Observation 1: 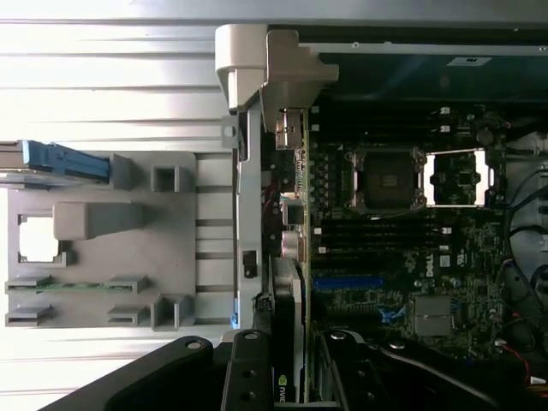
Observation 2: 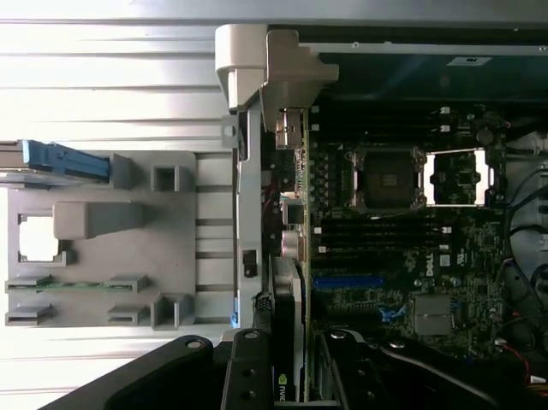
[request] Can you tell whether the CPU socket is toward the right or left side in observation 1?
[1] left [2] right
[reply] 2
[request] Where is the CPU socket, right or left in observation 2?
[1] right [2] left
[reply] 1
